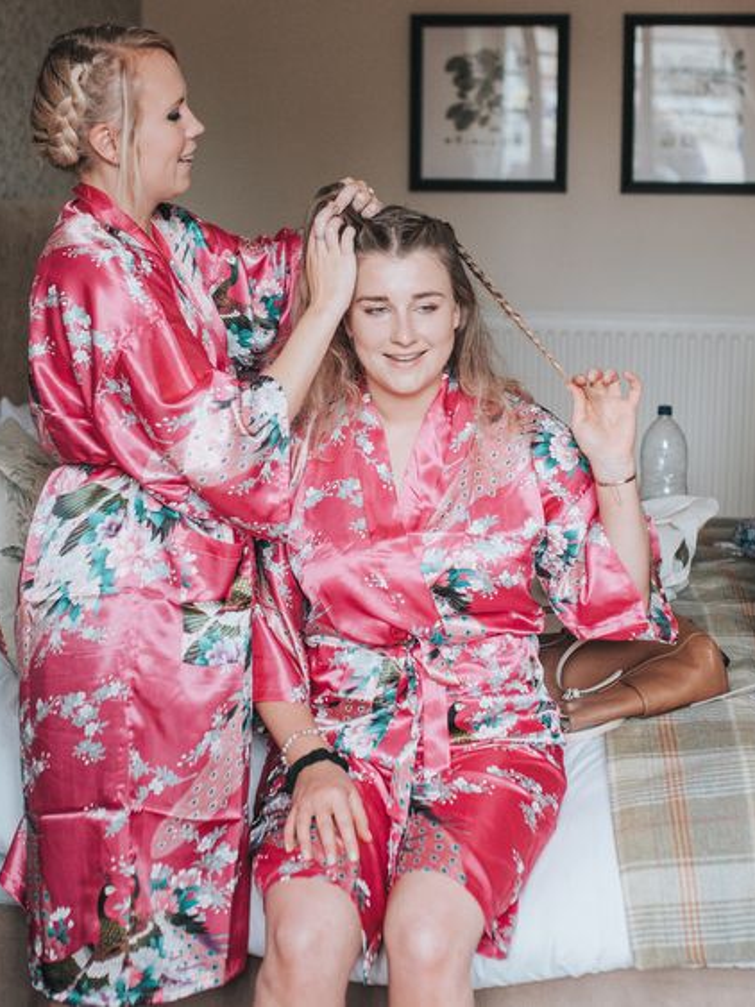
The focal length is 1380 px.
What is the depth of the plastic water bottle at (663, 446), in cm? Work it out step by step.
Edge pixels: (663, 404), (663, 498)
Real size ≈ 24.7 cm
Apparent size = 498 - 404 = 94 px
Depth = focal length * real size / apparent size = 1380 * 24.7 / 94 = 362.6 cm
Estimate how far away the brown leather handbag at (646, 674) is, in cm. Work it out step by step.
Edge pixels: (547, 688), (724, 654)
Real size ≈ 26.4 cm
Apparent size = sqrt((724 - 547)^2 + (688 - 654)^2) = 180 px
Depth = focal length * real size / apparent size = 1380 * 26.4 / 180 = 202.4 cm
